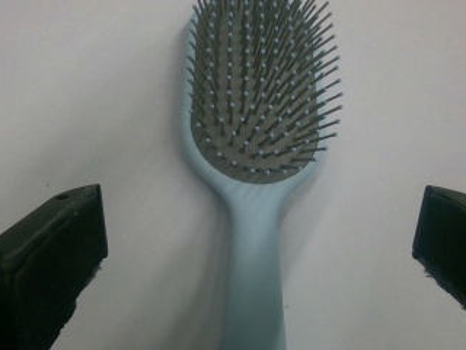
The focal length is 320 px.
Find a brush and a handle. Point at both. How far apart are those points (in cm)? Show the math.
Brush: at (258, 121), depth ~ 14.5 cm
Handle: at (254, 331), depth ~ 12.9 cm
Difference across the image ~ 8.9 cm
Depth difference = 14.5 - 12.9 = 1.6 cm
Straight-line distance = sqrt(difference across the image**2 + depth difference**2) = sqrt(8.9**2 + 1.6**2) = 9.0 cm
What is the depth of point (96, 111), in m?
0.16
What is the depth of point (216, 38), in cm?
15.1
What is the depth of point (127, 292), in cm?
14.0
